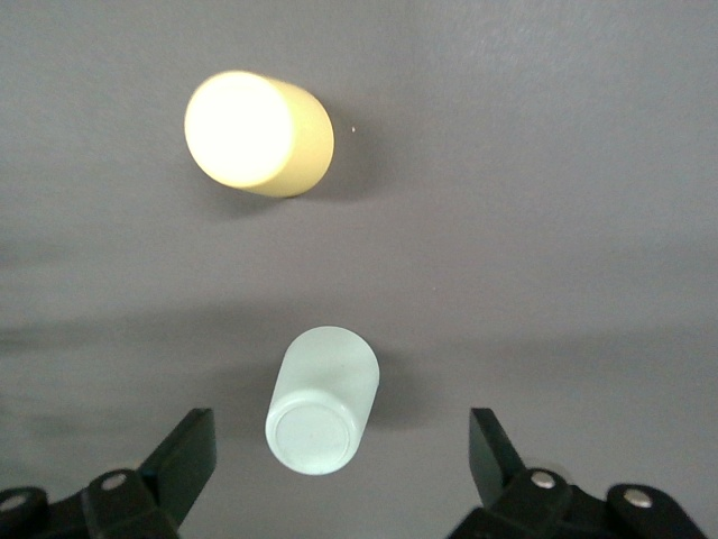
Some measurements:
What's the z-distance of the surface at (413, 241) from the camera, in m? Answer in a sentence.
Looking through the camera, the surface at (413, 241) is about 0.309 m away.
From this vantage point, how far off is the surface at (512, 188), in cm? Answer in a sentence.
The surface at (512, 188) has a depth from the camera of 29.8 cm.
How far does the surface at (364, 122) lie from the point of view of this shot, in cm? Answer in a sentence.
From the lens, the surface at (364, 122) is about 29.2 cm away.
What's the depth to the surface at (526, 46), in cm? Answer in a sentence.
From the lens, the surface at (526, 46) is about 27.7 cm away.
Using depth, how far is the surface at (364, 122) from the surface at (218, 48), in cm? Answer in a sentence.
Going straight from the surface at (364, 122) to the surface at (218, 48) covers 10.8 cm.
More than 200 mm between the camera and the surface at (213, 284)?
Yep.
